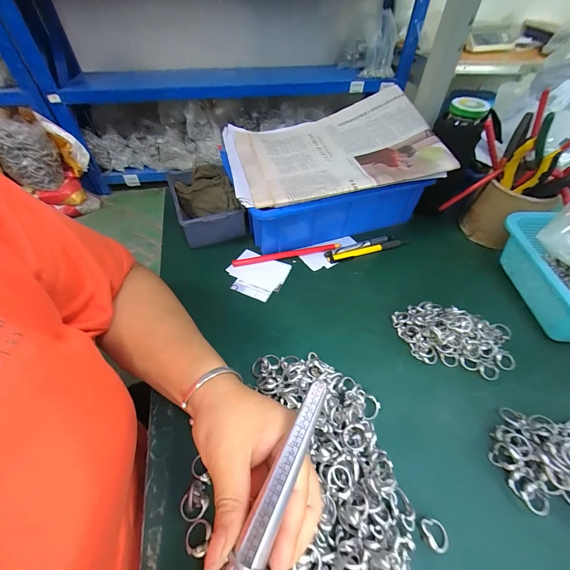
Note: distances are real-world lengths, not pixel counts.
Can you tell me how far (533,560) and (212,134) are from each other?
287.5cm

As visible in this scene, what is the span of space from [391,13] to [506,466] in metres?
1.586

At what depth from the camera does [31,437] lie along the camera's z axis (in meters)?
0.153

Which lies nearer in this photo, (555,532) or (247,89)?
(555,532)

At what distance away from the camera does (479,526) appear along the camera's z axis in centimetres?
23.3

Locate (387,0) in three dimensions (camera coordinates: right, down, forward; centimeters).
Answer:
(41.1, -114.2, 111.1)

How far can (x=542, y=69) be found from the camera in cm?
44.7

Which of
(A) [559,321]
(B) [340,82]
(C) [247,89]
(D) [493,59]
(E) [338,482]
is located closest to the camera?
(E) [338,482]

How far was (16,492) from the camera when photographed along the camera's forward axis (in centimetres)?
14.3

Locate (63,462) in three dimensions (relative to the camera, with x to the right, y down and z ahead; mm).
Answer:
(-129, 103, 162)

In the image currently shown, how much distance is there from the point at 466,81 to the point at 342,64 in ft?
2.224

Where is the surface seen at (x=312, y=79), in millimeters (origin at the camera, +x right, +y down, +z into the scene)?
(217, -1628, 2194)

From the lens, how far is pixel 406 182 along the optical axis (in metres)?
0.377

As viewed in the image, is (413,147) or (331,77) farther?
(331,77)

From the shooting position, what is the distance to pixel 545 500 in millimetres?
237

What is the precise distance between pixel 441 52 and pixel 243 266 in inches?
15.13

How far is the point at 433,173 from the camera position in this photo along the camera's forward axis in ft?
1.224

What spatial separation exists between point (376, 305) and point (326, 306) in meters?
0.065

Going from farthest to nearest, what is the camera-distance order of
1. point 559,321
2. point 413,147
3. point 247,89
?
1. point 247,89
2. point 413,147
3. point 559,321

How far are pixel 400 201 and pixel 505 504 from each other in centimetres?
36.5

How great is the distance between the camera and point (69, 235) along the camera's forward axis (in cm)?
21.9

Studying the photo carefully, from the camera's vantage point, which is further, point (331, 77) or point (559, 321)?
point (331, 77)

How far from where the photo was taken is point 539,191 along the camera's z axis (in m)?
0.364
